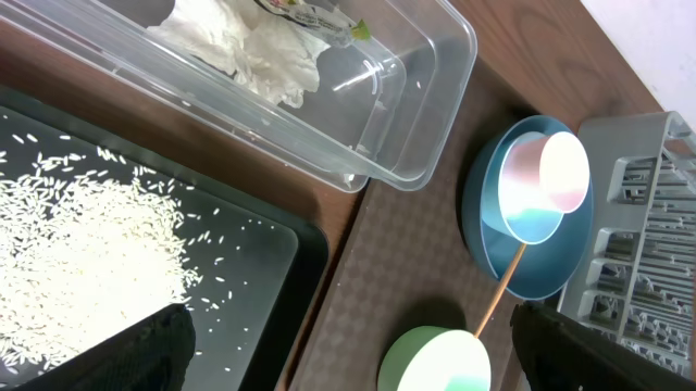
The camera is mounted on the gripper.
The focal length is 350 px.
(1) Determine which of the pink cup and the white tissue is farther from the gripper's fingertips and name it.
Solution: The pink cup.
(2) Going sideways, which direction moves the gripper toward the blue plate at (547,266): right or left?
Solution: Right.
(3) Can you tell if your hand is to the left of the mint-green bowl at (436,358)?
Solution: Yes.
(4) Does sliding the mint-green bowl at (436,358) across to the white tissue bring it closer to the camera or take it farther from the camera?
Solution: Closer.
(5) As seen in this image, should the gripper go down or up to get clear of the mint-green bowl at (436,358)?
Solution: Up.
